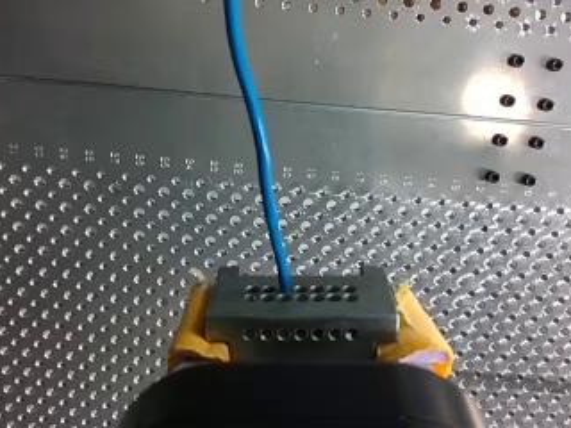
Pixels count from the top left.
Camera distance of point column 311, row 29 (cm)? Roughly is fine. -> 41 cm
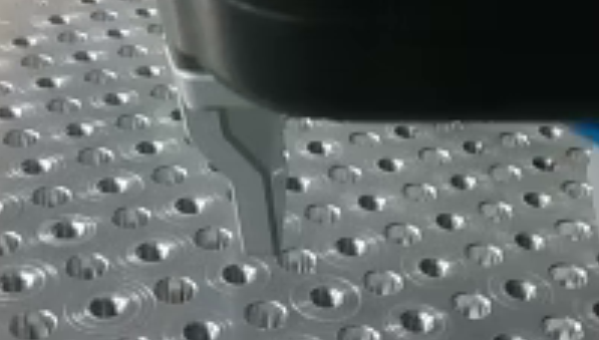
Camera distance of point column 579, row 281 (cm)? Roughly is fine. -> 21 cm
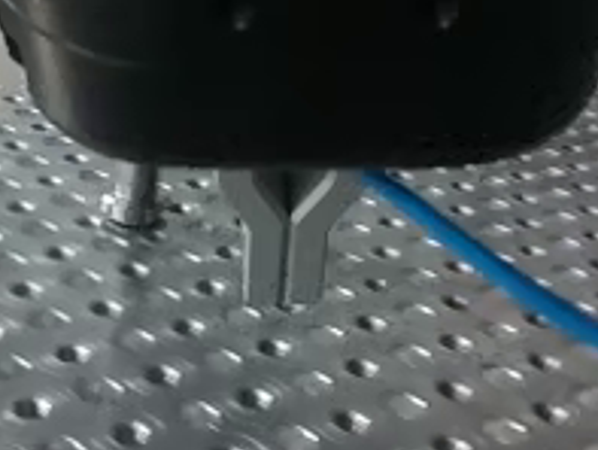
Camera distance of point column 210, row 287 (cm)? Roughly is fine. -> 23 cm
